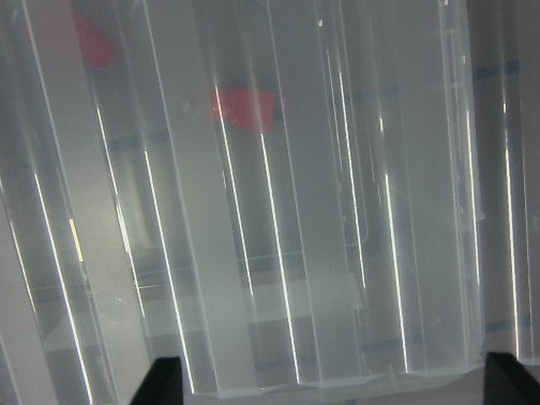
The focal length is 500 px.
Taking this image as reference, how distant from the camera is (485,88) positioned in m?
0.416

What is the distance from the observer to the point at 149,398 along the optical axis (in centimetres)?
12.4

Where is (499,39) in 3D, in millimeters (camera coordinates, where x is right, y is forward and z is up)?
(195, 405, 139)

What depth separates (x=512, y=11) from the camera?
0.399 metres

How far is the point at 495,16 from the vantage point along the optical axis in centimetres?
40.1

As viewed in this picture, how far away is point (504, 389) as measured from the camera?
5.13 inches

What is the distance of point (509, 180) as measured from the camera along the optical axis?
1.424 ft

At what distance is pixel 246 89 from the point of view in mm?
351

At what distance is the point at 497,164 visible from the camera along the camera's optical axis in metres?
0.431

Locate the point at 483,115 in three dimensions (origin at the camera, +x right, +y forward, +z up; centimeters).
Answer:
(18.7, 42.1, 7.6)

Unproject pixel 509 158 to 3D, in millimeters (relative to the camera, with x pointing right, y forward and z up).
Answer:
(213, 429, 40)

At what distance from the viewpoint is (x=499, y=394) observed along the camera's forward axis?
0.437 feet
